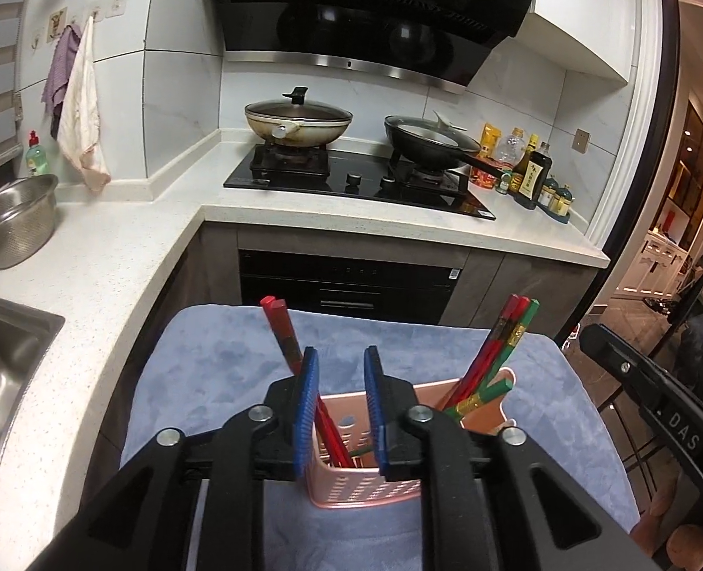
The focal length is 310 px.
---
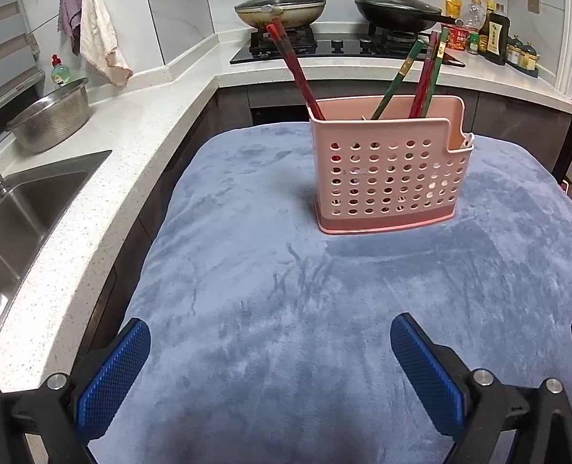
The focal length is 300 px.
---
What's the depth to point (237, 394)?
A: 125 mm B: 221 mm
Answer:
B
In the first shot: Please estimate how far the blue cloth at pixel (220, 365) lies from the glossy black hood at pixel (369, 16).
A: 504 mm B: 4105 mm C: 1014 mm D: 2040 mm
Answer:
C
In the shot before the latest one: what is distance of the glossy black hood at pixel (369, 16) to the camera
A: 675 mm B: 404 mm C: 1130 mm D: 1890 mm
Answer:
A
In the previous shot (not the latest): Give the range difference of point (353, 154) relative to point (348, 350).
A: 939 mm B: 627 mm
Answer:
B
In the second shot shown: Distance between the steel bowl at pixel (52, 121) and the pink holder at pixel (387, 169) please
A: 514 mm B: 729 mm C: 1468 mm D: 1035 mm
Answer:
B
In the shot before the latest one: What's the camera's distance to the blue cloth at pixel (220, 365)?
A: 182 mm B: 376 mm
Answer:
B
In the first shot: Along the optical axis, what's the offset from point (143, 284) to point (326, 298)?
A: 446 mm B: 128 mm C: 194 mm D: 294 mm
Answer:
A
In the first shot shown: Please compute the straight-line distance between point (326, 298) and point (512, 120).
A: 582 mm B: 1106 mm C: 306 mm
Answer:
B
